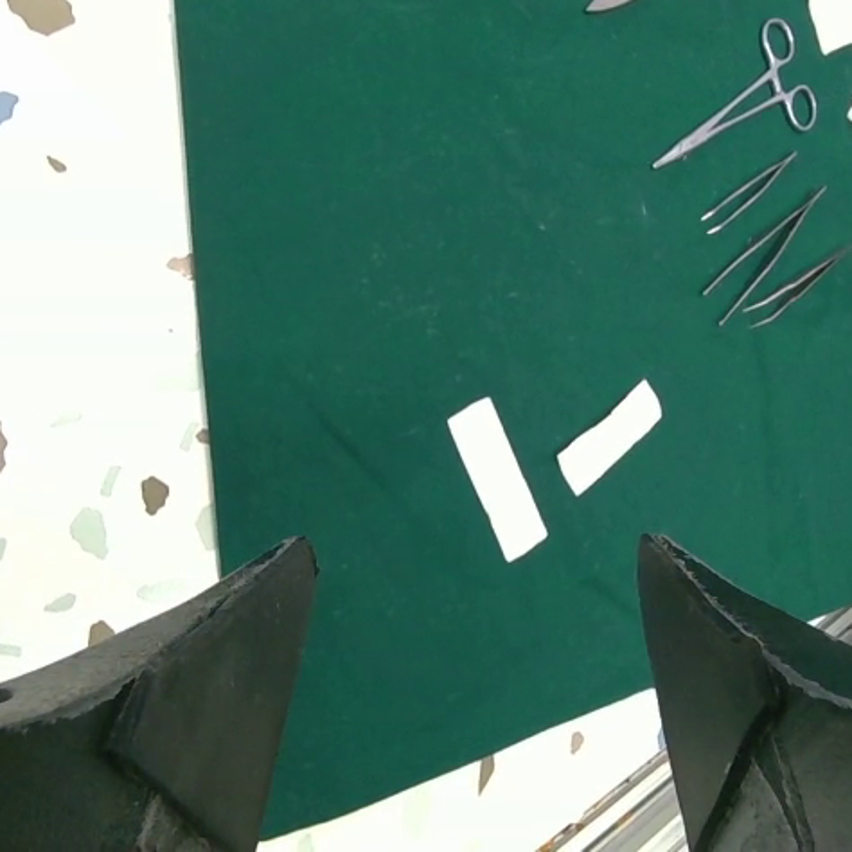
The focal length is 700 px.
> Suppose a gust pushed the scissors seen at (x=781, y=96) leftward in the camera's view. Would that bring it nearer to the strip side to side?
yes
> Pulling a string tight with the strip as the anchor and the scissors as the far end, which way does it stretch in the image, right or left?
right
